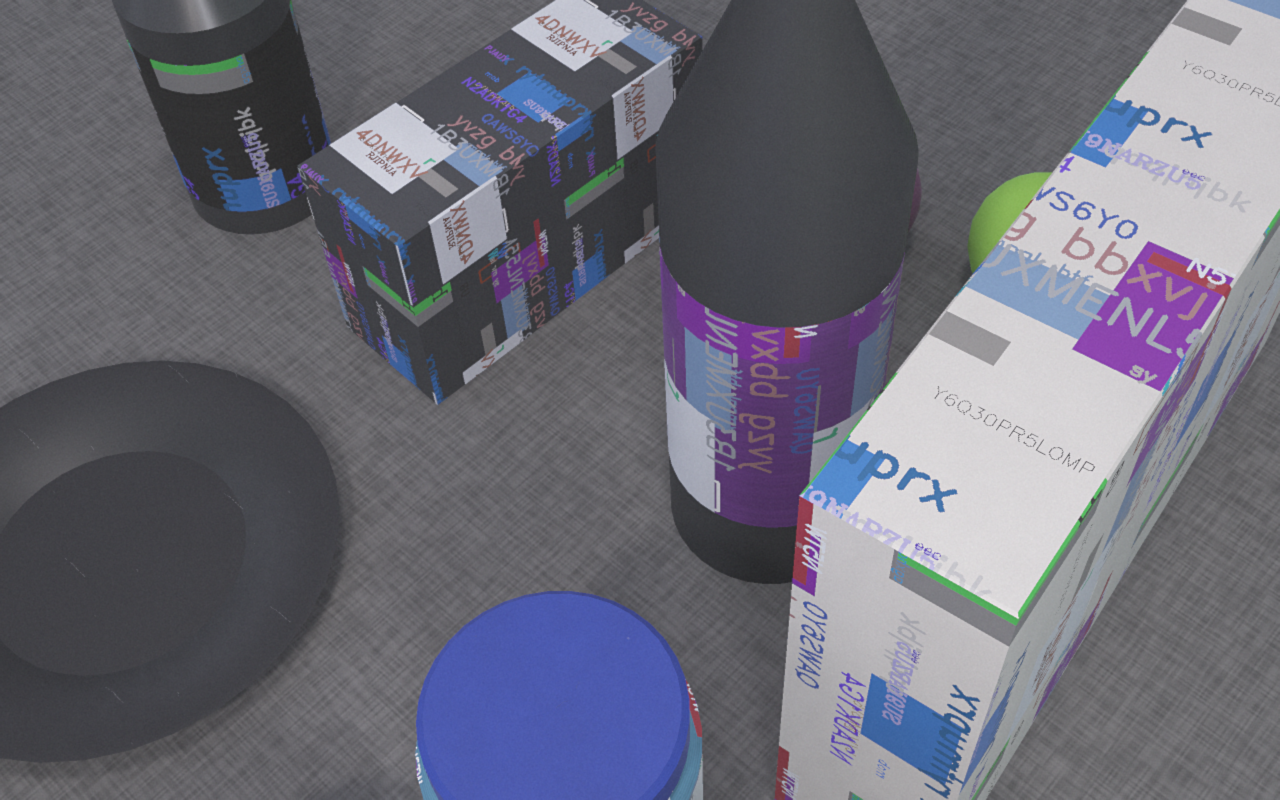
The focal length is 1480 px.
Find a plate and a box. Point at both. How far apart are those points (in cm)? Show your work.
Plate: pixel (150, 552), depth ≈ 56.8 cm
Box: pixel (500, 187), depth ≈ 55.7 cm
Offset in the image plane ≈ 19.4 cm
Depth offset = 56.8 - 55.7 = 1.1 cm
Straight-line distance = √(offset in the image plane² + depth offset²) = √(19.4² + 1.1²) = 19.4 cm
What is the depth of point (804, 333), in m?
0.44
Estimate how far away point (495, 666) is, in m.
0.38
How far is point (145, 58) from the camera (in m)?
0.60
